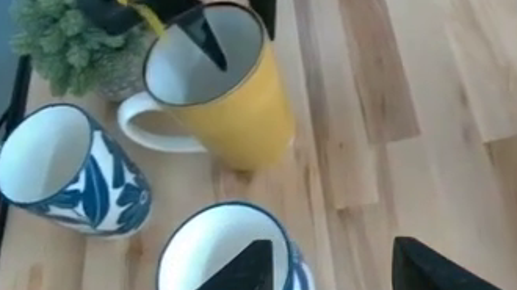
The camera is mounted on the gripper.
(1) State the distance between the gripper fingertips and the potted plant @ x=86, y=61.
A) 8.1 in
B) 28.7 in
C) 15.2 in
D) 4.3 in
Solution: C
(2) State the distance between the gripper fingertips and the yellow mug.
A) 9.7 in
B) 14.5 in
Solution: A
(3) State the distance between the gripper fingertips and the white handle @ x=171, y=143.
A) 9.2 in
B) 14.1 in
Solution: B
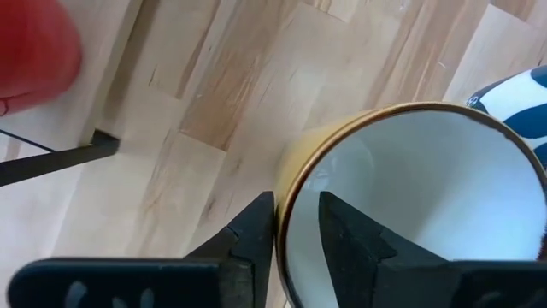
(4) State the distance between the gripper fingertips and the yellow mug.
A) 4.6 in
B) 2.3 in
Solution: B
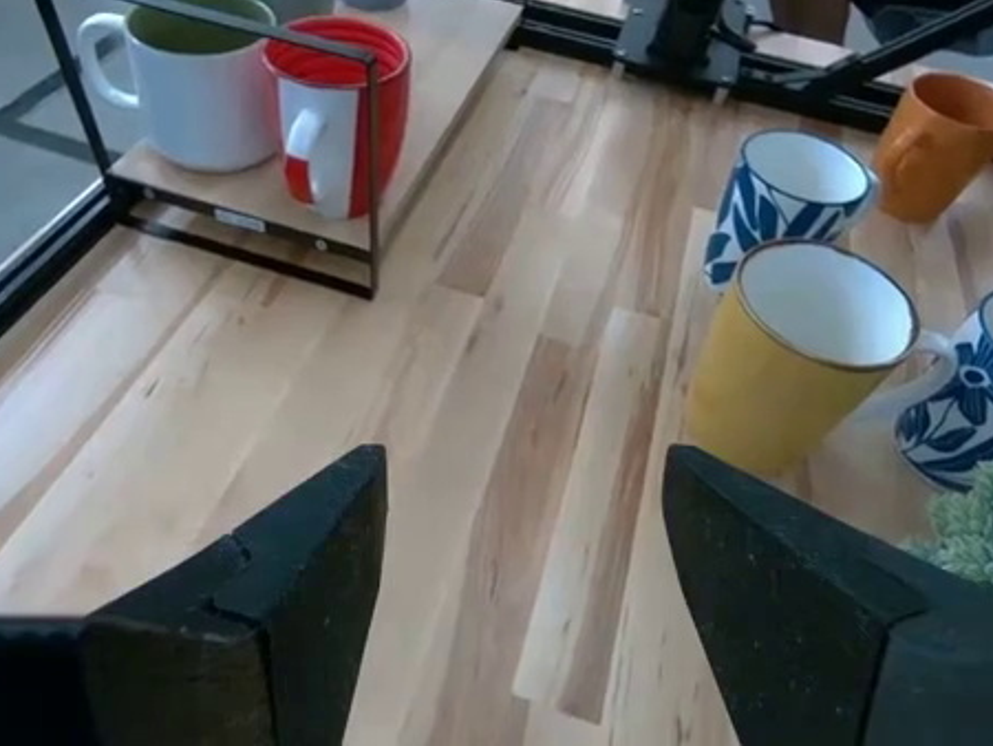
(5) State the distance between the gripper fingertips and the yellow mug @ x=815, y=329.
A) 1.9 in
B) 6.9 in
C) 3.6 in
D) 13.1 in
Solution: D
